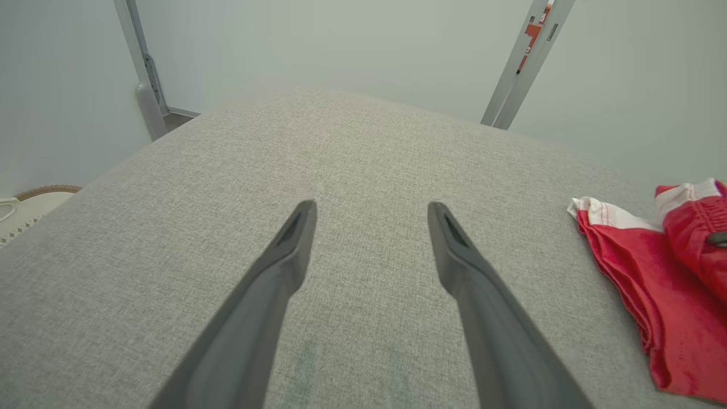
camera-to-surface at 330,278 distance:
186 mm.
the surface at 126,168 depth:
255 mm.
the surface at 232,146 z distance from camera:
286 mm.
